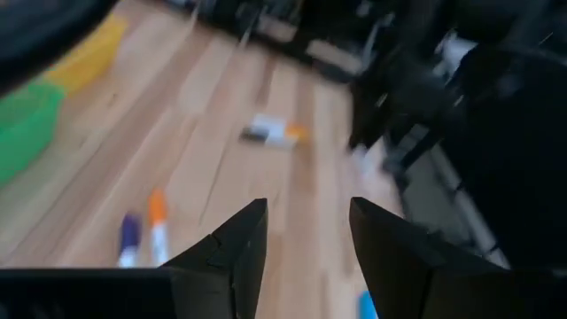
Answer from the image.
Suppose a robot drags the green tray near (19, 107) a little to the right. Relative to the image, is that away from the centre or toward the centre?
Toward the centre
Taking min over x of the image's centre point and the green tray near (19, 107), which would be picked, the centre or the object?
The object
